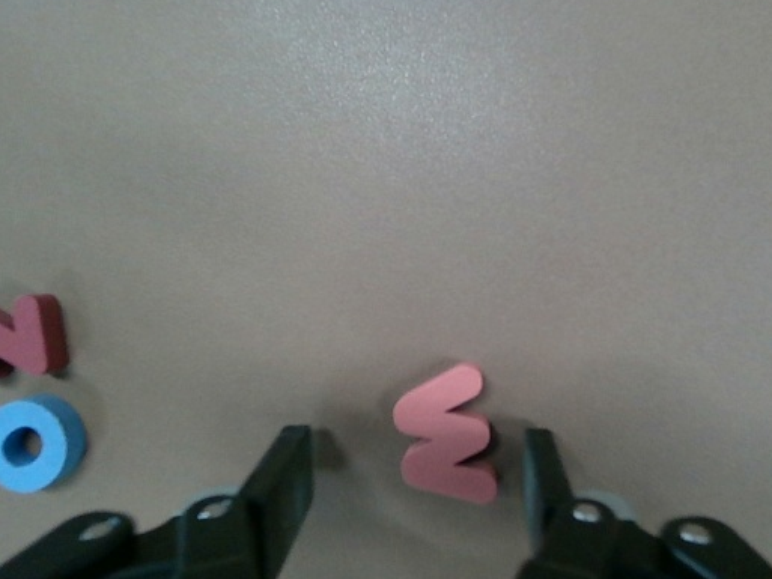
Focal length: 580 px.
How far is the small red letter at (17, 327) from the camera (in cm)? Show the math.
True size ~ 1.9 cm
Endpoints: (15, 301), (22, 370)
Size in pixels = sqrt((22 - 15)**2 + (370 - 301)**2) = 69 px
Distance from the camera = focal length * true size / size in pixels = 580 * 1.9 / 69 = 16.0 cm
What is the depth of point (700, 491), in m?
0.154
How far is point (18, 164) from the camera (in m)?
0.167
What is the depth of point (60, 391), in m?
0.164
